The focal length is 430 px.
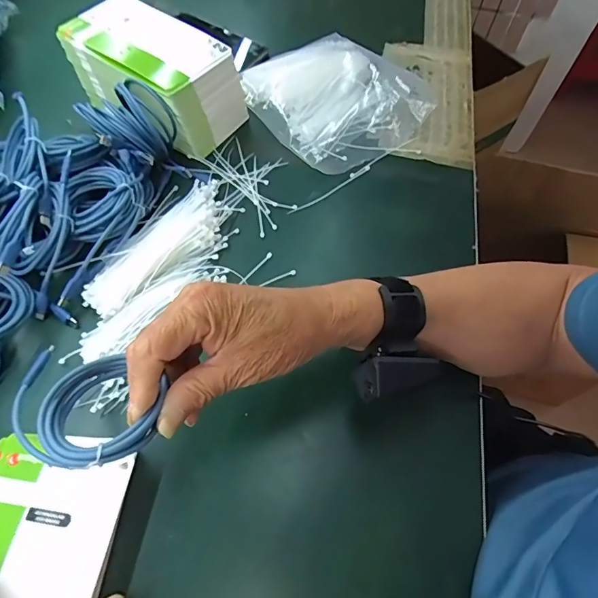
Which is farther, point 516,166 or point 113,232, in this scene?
point 516,166

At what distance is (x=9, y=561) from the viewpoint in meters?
0.295

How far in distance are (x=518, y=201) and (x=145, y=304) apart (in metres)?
0.903

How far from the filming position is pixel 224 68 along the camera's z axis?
0.505m

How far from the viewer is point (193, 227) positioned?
436 mm

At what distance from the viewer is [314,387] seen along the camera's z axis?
0.378 metres

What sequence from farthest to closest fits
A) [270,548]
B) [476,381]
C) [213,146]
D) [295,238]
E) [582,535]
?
1. [213,146]
2. [295,238]
3. [476,381]
4. [270,548]
5. [582,535]

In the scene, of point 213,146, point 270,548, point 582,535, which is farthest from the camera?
point 213,146

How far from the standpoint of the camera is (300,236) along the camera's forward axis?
18.19 inches

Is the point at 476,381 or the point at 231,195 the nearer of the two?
the point at 476,381

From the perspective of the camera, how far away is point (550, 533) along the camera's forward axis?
0.281 metres

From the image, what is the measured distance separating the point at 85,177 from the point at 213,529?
1.143ft

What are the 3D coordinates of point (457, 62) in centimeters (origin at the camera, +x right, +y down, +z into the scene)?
(22.4, -33.4, 61.2)

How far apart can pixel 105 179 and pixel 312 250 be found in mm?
220

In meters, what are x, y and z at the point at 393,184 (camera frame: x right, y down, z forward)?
(0.108, -0.132, 0.498)

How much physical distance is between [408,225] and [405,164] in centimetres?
9.1

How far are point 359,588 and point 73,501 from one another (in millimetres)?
223

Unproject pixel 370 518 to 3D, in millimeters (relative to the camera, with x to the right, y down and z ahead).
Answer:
(58, 180, 355)

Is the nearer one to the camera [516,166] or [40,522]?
[40,522]

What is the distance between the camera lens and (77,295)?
1.306ft

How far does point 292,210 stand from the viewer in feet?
1.562

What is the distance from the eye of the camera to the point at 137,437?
24.7 cm

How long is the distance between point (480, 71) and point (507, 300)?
0.955 m
